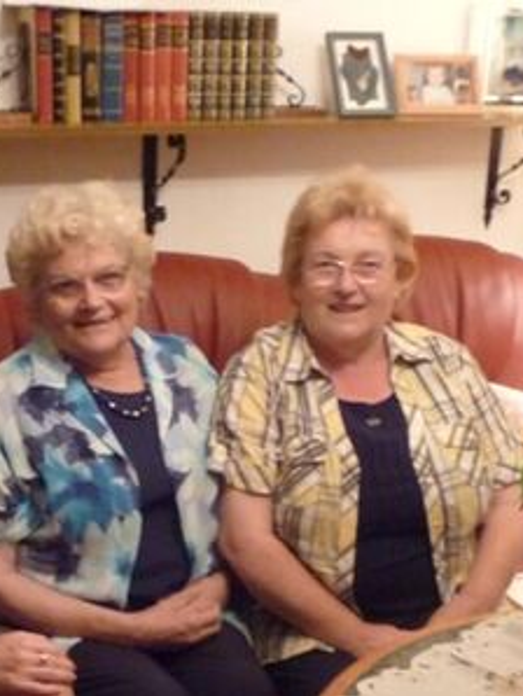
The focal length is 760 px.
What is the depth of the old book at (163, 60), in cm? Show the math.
Edges: (163, 12), (163, 121)
Actual size ≈ 22.1 cm
Size in pixels = 121 - 12 = 109 px
Distance = focal length * actual size / size in pixels = 760 * 22.1 / 109 = 154.1 cm
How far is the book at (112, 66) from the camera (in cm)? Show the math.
Edges: (113, 13), (112, 121)
Actual size ≈ 21.7 cm
Size in pixels = sqrt((113 - 112)^2 + (121 - 13)^2) = 108 px
Distance = focal length * actual size / size in pixels = 760 * 21.7 / 108 = 152.7 cm
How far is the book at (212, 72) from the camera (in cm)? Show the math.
Edges: (212, 12), (210, 120)
Actual size ≈ 22.1 cm
Size in pixels = sqrt((212 - 210)^2 + (120 - 12)^2) = 108 px
Distance = focal length * actual size / size in pixels = 760 * 22.1 / 108 = 155.5 cm
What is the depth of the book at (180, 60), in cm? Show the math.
Edges: (180, 11), (179, 122)
Actual size ≈ 22.5 cm
Size in pixels = sqrt((180 - 179)^2 + (122 - 11)^2) = 111 px
Distance = focal length * actual size / size in pixels = 760 * 22.5 / 111 = 154.1 cm
